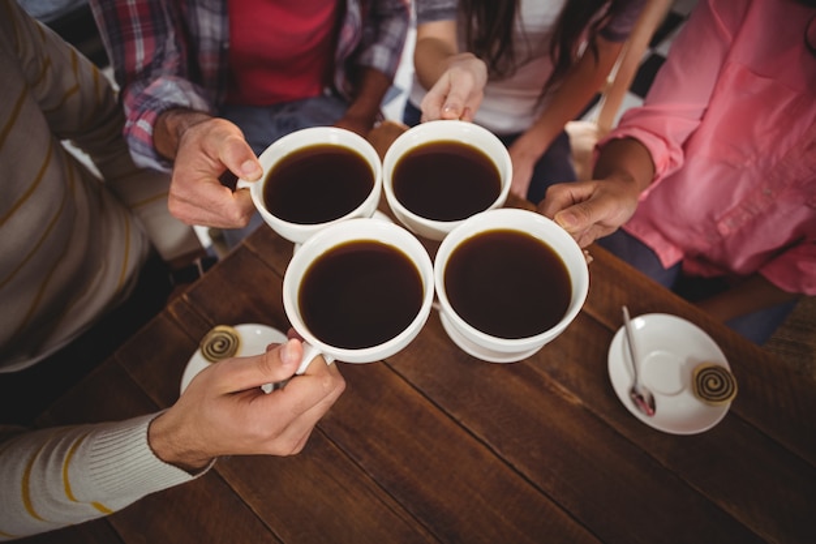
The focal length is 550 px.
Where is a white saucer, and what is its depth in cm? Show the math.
Pixel: (668, 372)
Endpoints: (639, 316), (698, 432)
Apparent size = √((698 − 639)² + (432 − 316)²) = 130 px
Actual size ≈ 15.0 cm
Depth = focal length × actual size ÷ apparent size = 550 × 15.0 ÷ 130 = 63.5 cm
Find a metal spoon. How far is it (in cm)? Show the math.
Pixel: (636, 386)
Endpoints: (623, 307), (647, 415)
Apparent size = √((647 − 623)² + (415 − 307)²) = 111 px
Actual size ≈ 12.1 cm
Depth = focal length × actual size ÷ apparent size = 550 × 12.1 ÷ 111 = 60.0 cm
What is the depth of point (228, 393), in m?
0.53
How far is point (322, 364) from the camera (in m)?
0.51
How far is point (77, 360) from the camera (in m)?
0.82
